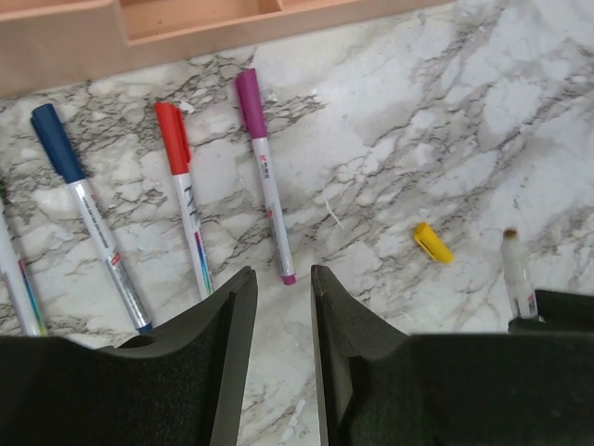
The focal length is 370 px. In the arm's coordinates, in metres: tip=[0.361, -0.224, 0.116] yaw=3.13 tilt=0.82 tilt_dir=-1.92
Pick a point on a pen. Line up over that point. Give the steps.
Pen: at (248, 90)
Going straight down, the gripper lands at: (238, 240)
Gap right in the picture ≈ 0.006 m
Gap up in the picture ≈ 0.094 m
Picture right, in the arm's axes = (cos(yaw), sin(yaw)) = (cos(3.13), sin(3.13)) = (-1.000, 0.012)
Picture up, in the arm's axes = (-sin(yaw), cos(yaw)) = (-0.012, -1.000)
Move = gap right * picture right + gap up * picture up = 0.006 * (-1.000, 0.012) + 0.094 * (-0.012, -1.000) = (-0.007, -0.094) m
Target = tip + move = (0.361, -0.224) + (-0.007, -0.094) = (0.354, -0.318) m
Length of the move = sqrt((-0.007)^2 + (-0.094)^2) = 0.094 m
Lined up before moving (within 0.02 m)? 0.094 >= 0.02, so no
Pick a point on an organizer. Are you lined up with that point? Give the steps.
Organizer: at (57, 42)
Going straight down, the gripper lands at: (238, 240)
Gap right in the picture ≈ -0.083 m
Gap up in the picture ≈ 0.094 m
Picture right, in the arm's axes = (cos(yaw), sin(yaw)) = (cos(3.13), sin(3.13)) = (-1.000, 0.012)
Picture up, in the arm's axes = (-sin(yaw), cos(yaw)) = (-0.012, -1.000)
Move = gap right * picture right + gap up * picture up = -0.083 * (-1.000, 0.012) + 0.094 * (-0.012, -1.000) = (0.082, -0.095) m
Target = tip + move = (0.361, -0.224) + (0.082, -0.095) = (0.443, -0.319) m
Length of the move = sqrt(0.082^2 + (-0.095)^2) = 0.125 m
Lined up (within 0.02 m)? 0.125 >= 0.02, so no
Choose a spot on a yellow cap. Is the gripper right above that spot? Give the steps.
Yellow cap: at (425, 237)
Going straight down, the gripper lands at: (238, 240)
Gap right in the picture ≈ 0.143 m
Gap up in the picture ≈ -0.003 m
Picture right, in the arm's axes = (cos(yaw), sin(yaw)) = (cos(3.13), sin(3.13)) = (-1.000, 0.012)
Picture up, in the arm's axes = (-sin(yaw), cos(yaw)) = (-0.012, -1.000)
Move = gap right * picture right + gap up * picture up = 0.143 * (-1.000, 0.012) + (-0.003) * (-0.012, -1.000) = (-0.143, 0.005) m
Target = tip + move = (0.361, -0.224) + (-0.143, 0.005) = (0.218, -0.219) m
Length of the move = sqrt((-0.143)^2 + 0.005^2) = 0.143 m
Lined up (within 0.02 m)? 0.143 >= 0.02, so no
